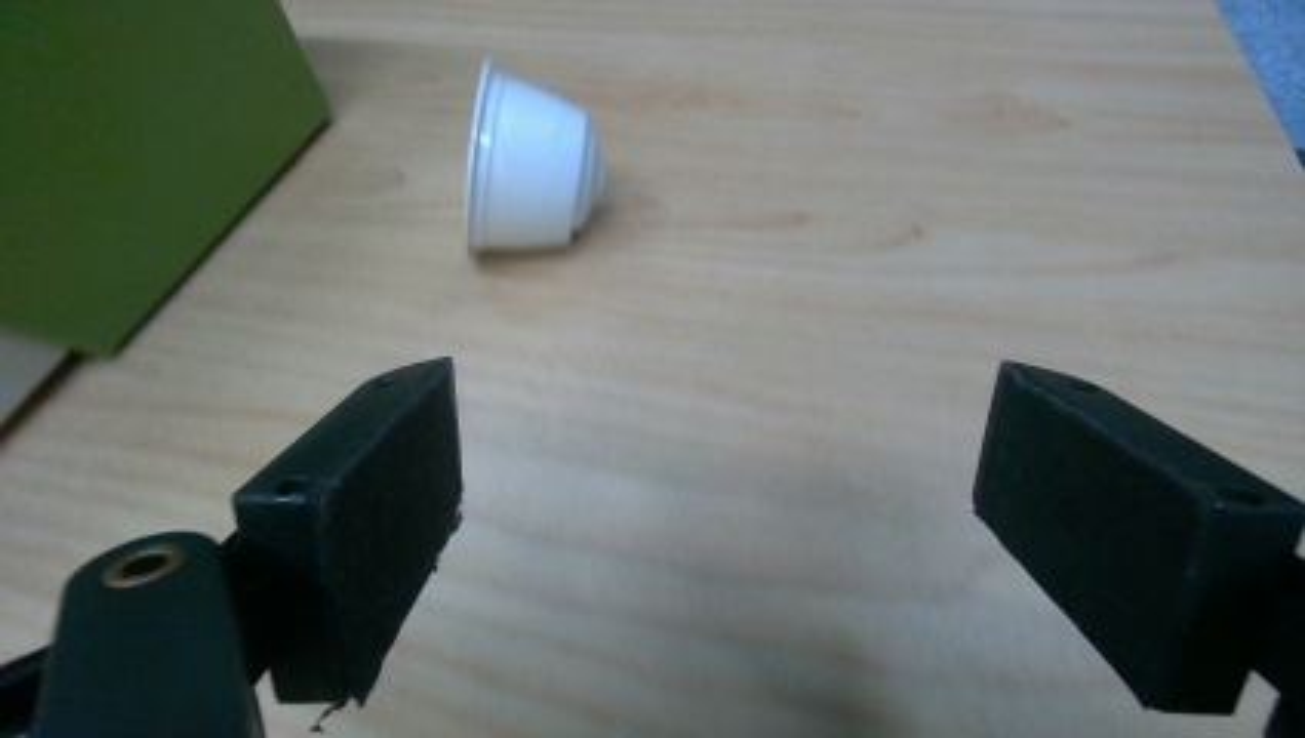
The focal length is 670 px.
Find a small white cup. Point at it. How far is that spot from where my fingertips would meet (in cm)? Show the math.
Where the fingertips would meet: at (704, 407), depth ~ 11.2 cm
Small white cup: at (537, 176), depth ~ 17.2 cm
Forward = object depth - fingertip depth = 17.2 - 11.2 = 6.0 cm
Right of the fingertips ~ -3.8 cm
Down from the fingertips ~ -5.6 cm
Distance = sqrt(forward**2 + right**2 + down**2) = sqrt(6.0**2 + (-3.8)**2 + (-5.6)**2) = 9.0 cm
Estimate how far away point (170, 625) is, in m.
0.05
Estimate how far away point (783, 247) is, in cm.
19.3
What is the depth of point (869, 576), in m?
0.13
